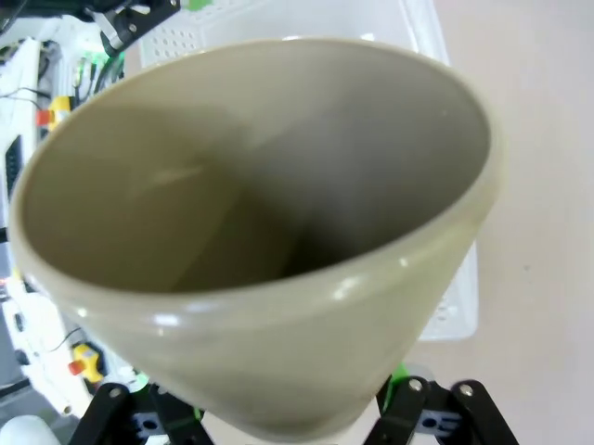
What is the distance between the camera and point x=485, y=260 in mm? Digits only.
243

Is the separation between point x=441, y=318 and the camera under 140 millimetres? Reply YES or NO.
NO

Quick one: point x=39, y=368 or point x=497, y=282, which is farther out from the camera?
point x=39, y=368

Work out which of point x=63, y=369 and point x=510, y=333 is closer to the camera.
point x=510, y=333

